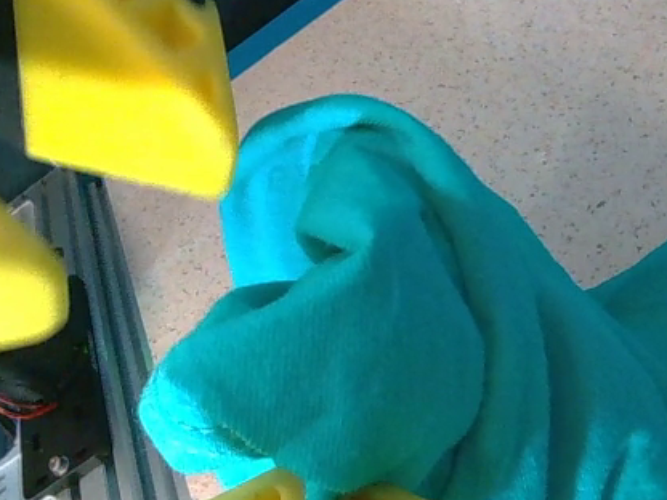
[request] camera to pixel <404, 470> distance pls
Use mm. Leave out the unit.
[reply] 75
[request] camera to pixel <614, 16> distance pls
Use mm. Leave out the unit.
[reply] 455
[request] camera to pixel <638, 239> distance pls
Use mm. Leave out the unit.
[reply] 343
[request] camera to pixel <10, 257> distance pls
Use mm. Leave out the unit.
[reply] 80
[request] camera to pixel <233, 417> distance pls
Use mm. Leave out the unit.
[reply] 66
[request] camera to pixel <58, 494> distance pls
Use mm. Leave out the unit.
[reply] 415
